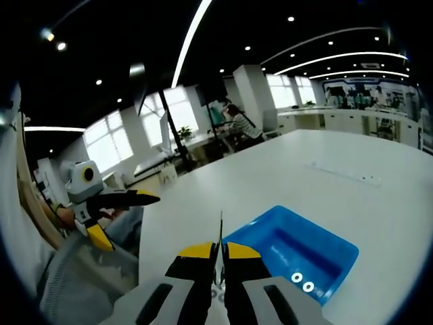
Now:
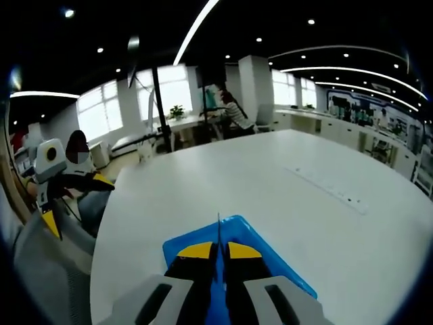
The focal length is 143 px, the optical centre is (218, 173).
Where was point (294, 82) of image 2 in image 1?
[290, 82]
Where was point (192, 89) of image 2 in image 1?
[195, 108]
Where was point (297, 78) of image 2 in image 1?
[291, 78]
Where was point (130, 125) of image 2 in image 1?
[140, 153]
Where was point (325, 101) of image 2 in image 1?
[323, 94]
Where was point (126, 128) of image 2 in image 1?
[138, 156]
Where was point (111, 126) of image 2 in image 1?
[122, 156]
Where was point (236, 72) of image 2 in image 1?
[234, 84]
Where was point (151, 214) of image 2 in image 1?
[191, 225]
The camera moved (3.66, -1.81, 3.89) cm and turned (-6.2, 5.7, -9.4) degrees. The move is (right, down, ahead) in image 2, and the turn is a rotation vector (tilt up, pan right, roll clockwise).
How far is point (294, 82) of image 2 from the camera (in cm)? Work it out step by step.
In image 1: (290, 82)
Lens distortion: too large to triangulate
Depth ≈ 440.9 cm
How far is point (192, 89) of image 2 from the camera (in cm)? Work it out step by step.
In image 1: (195, 108)
Lens distortion: too large to triangulate
Depth ≈ 370.8 cm
